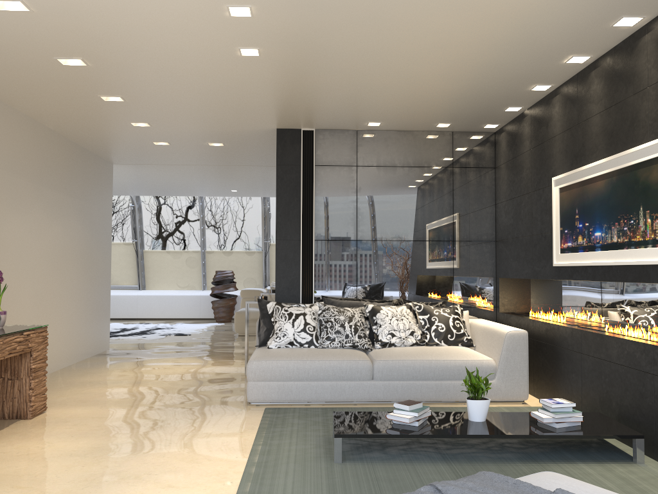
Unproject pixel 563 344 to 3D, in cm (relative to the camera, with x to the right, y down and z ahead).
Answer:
(206, 85, 500)

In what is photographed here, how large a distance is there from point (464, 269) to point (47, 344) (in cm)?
446

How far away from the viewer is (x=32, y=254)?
632 cm

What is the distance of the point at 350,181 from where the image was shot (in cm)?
671

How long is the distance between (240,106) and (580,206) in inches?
132

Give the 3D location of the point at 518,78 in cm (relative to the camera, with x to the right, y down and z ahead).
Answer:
(164, -146, 494)

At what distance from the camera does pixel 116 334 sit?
35.3ft

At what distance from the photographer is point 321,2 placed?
355cm

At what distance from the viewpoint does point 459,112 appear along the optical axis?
19.6ft

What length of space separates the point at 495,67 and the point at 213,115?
118 inches

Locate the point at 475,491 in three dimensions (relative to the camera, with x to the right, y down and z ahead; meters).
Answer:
(0.50, 0.84, 1.96)

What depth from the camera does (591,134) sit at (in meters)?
4.54

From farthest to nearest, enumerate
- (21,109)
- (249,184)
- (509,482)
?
(249,184), (21,109), (509,482)

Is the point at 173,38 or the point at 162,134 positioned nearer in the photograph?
the point at 173,38

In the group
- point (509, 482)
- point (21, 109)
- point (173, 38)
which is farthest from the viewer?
point (21, 109)

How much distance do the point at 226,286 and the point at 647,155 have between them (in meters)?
10.7

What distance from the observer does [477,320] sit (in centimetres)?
638

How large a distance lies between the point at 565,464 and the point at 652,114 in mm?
2341

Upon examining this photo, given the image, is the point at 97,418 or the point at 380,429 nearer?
the point at 380,429

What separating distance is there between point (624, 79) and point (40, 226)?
6.01 meters

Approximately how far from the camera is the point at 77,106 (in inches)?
230

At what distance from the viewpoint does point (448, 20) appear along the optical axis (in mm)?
3803

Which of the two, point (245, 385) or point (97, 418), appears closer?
point (97, 418)
